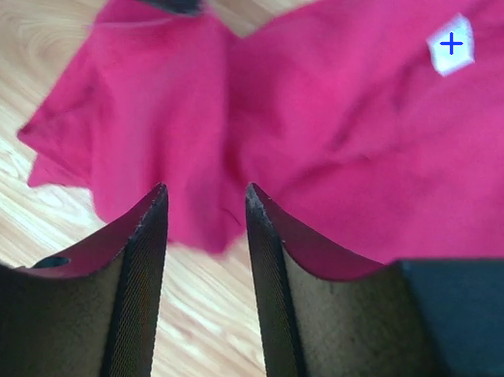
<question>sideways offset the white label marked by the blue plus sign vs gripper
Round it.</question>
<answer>Right by 0.15 meters</answer>
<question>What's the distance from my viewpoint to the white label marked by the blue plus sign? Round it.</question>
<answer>Roughly 0.22 meters</answer>
